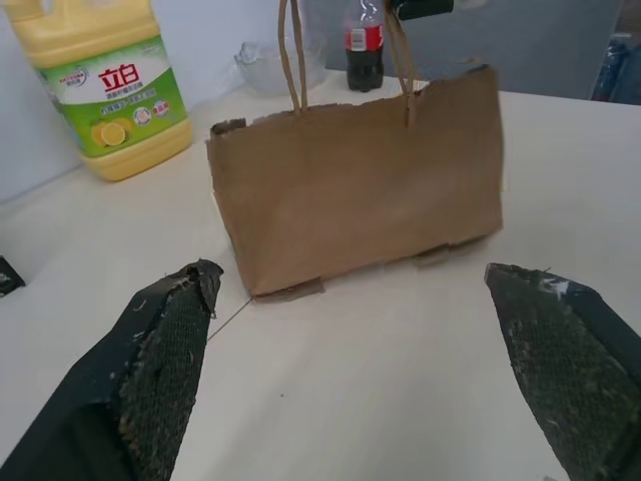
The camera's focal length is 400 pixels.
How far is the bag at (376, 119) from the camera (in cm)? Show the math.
True span ~ 19.8 cm
Edge pixels: (211, 164), (496, 88)
Span in the image = sqrt((496 - 211)**2 + (164 - 88)**2) = 295 px
Depth = focal length * true span / span in the image = 400 * 19.8 / 295 = 26.8 cm
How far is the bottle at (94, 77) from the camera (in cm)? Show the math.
True span ~ 14.9 cm
Edge pixels: (50, 97), (164, 47)
Span in the image = sqrt((164 - 50)**2 + (97 - 47)**2) = 124 px
Depth = focal length * true span / span in the image = 400 * 14.9 / 124 = 48.1 cm
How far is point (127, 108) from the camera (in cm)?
49.3
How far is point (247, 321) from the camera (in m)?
0.319
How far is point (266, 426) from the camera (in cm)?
24.9
